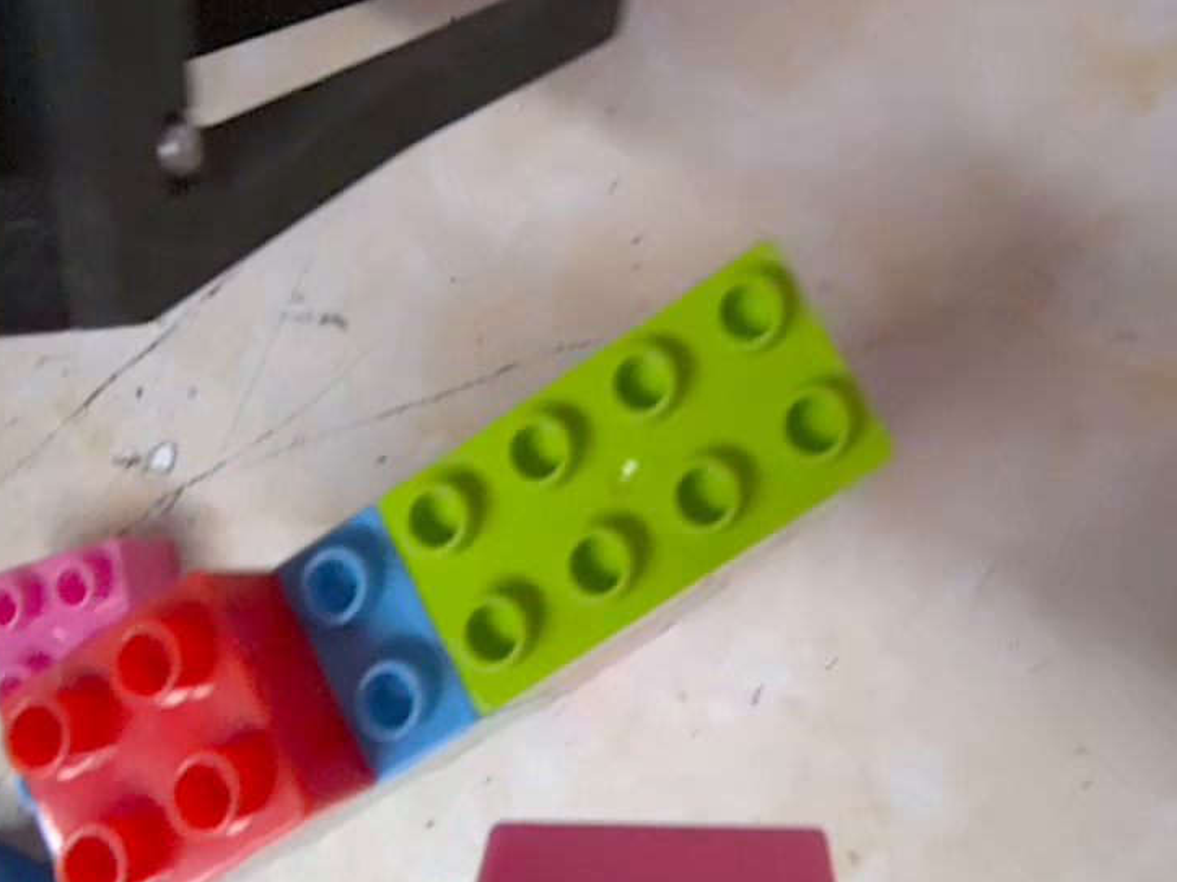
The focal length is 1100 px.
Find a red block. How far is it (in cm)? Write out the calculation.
Position in the image: (179, 742)
Edges: (101, 634), (246, 860)
Apparent span = √((246 - 101)² + (860 - 634)²) = 269 px
True span ≈ 3.1 cm
Depth = focal length × true span / apparent span = 1100 × 3.1 / 269 = 12.7 cm
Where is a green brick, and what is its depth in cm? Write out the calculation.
Position in the image: (710, 423)
Edges: (428, 607), (834, 345)
Apparent span = √((834 - 428)² + (607 - 345)²) = 483 px
True span ≈ 6.0 cm
Depth = focal length × true span / apparent span = 1100 × 6.0 / 483 = 13.7 cm
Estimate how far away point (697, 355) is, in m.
0.142
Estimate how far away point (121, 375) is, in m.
0.247
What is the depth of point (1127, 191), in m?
0.212
